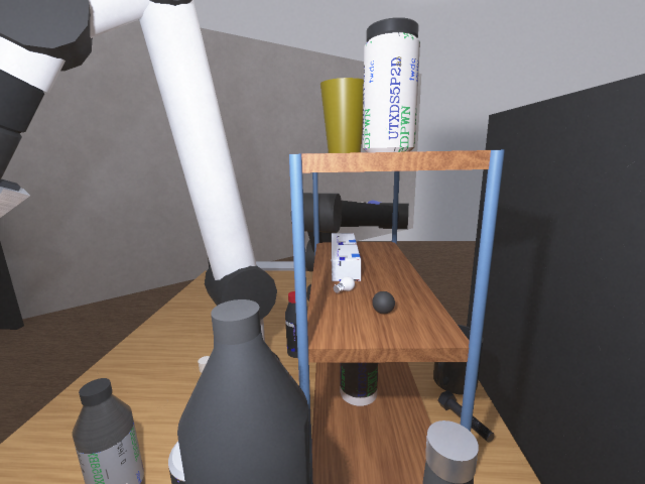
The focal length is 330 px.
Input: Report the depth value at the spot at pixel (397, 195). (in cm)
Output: That's 70.7 centimetres.
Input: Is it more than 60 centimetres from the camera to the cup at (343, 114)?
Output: No
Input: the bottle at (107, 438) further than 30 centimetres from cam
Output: Yes
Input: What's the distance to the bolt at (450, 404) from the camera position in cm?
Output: About 51.9 centimetres from the camera.
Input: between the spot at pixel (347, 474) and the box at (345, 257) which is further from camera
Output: The box at (345, 257) is deeper.
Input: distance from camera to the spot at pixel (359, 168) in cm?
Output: The camera is 28.9 centimetres from the spot at pixel (359, 168).
